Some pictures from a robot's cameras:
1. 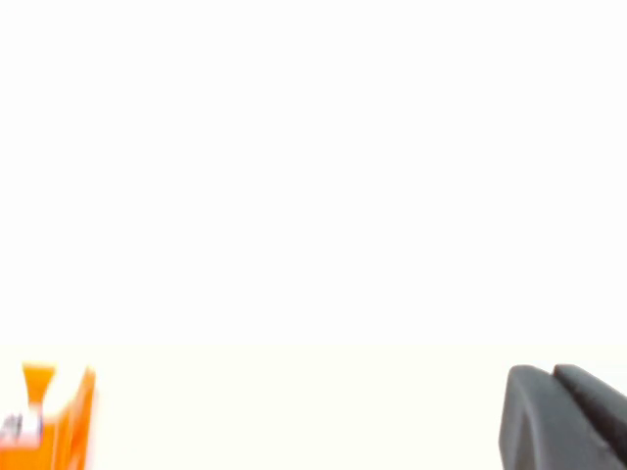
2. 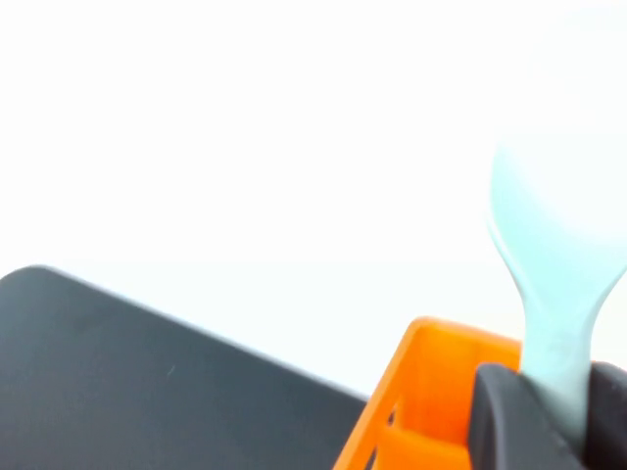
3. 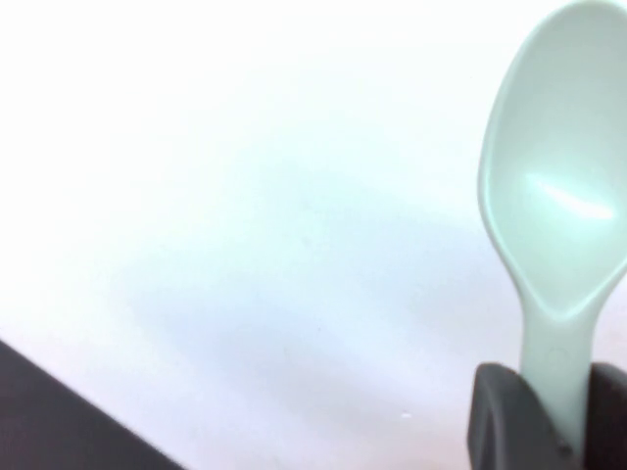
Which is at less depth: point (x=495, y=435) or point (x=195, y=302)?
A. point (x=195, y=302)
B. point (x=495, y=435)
B
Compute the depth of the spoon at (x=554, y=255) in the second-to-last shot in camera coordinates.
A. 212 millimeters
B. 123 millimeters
B
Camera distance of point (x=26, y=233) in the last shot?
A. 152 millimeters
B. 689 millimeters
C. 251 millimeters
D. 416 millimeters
D
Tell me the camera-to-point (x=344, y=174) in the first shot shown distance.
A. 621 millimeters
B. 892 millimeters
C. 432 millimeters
A
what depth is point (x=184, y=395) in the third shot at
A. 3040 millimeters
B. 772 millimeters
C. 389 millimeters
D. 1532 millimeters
C
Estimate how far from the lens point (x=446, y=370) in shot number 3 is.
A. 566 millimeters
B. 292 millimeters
B
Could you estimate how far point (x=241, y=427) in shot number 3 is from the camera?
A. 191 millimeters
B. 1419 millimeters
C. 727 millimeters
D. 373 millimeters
D
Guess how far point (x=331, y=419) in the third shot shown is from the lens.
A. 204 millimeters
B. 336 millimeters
B
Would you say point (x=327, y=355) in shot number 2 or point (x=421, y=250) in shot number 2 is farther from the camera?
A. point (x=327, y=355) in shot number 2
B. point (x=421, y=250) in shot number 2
A
